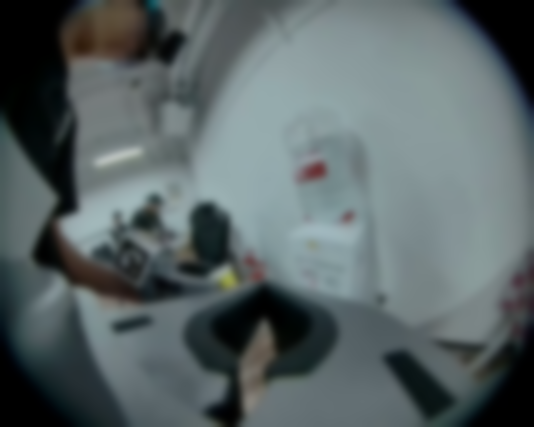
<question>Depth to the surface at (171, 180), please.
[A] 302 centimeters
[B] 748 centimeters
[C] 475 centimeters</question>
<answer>A</answer>
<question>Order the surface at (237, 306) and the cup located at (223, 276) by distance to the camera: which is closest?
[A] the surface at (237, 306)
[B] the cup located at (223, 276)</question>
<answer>A</answer>
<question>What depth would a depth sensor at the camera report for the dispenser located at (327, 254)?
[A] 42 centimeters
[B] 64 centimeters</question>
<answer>A</answer>
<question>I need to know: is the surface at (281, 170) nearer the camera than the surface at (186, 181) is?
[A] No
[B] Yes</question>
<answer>B</answer>
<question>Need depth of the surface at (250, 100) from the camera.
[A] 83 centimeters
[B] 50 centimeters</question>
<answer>A</answer>
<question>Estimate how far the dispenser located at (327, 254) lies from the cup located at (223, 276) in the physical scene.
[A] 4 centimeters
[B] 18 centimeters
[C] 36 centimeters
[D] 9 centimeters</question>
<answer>C</answer>
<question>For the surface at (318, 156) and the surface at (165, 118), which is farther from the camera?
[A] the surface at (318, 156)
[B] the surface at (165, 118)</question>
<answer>B</answer>
